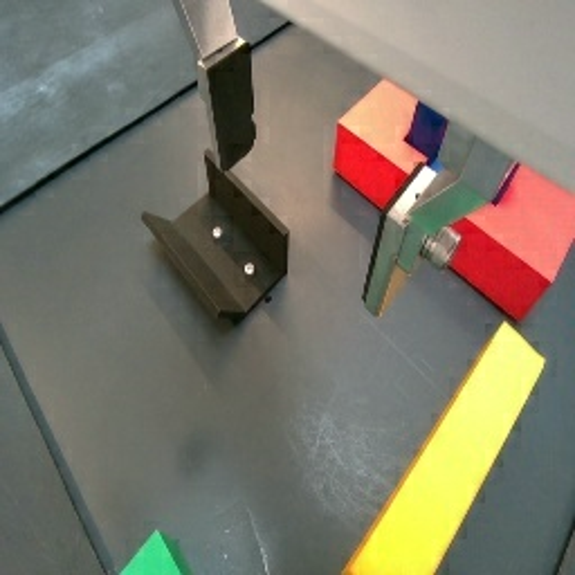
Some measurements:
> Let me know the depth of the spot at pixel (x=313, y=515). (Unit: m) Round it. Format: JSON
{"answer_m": 0.26}
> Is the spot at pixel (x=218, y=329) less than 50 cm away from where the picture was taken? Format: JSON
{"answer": true}
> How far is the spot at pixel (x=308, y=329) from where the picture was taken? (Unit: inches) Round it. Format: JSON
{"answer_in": 13}
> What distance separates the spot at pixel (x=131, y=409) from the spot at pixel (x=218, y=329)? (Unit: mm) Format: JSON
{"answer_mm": 91}
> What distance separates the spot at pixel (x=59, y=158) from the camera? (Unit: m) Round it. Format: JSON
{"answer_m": 0.43}
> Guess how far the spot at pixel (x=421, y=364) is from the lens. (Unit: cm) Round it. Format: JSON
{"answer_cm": 32}
